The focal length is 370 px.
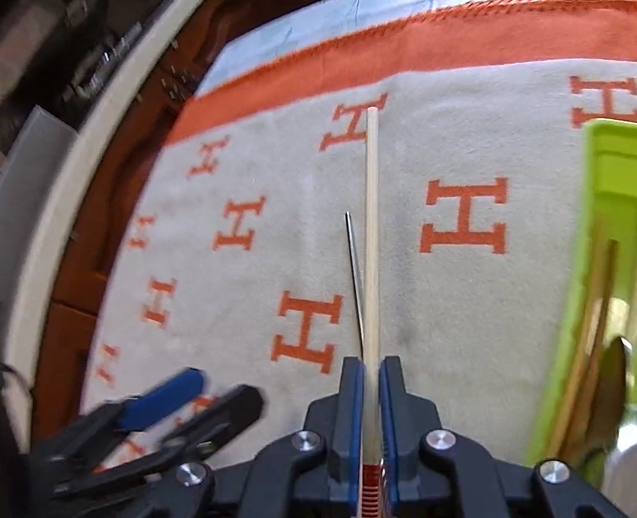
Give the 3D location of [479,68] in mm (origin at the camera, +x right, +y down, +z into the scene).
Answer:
(106, -133, 214)

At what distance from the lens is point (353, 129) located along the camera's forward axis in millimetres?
256

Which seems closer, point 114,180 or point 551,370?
point 551,370

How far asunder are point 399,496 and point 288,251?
19.2 centimetres

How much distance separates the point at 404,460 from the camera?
0.07 metres

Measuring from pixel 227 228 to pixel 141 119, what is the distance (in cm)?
37.3

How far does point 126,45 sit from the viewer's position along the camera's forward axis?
24.23 inches

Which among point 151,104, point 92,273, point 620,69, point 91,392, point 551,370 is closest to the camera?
point 551,370

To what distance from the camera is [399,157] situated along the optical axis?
0.730ft

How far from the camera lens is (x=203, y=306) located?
277 mm

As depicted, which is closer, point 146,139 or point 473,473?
point 473,473

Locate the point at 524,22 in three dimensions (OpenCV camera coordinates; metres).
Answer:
(0.148, -0.184, 0.207)

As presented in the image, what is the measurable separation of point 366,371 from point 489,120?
16.7 cm

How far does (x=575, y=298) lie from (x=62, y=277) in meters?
0.55

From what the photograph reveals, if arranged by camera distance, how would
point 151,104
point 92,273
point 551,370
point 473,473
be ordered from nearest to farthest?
point 473,473, point 551,370, point 92,273, point 151,104

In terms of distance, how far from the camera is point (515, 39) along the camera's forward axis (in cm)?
20.6

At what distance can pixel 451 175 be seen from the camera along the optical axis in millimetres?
197

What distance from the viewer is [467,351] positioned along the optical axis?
0.16 meters

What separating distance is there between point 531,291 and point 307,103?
239mm

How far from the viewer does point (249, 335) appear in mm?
238

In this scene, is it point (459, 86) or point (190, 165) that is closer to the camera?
point (459, 86)

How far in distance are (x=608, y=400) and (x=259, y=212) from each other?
0.25m

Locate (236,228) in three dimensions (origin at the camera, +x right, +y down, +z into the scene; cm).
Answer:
(-6.5, -2.4, 28.8)
